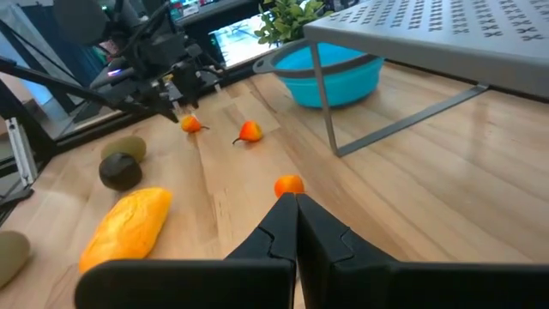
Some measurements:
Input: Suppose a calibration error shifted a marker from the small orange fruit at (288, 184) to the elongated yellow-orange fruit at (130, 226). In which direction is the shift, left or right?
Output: left
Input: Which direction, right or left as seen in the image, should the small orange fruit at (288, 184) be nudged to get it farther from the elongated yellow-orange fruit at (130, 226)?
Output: right
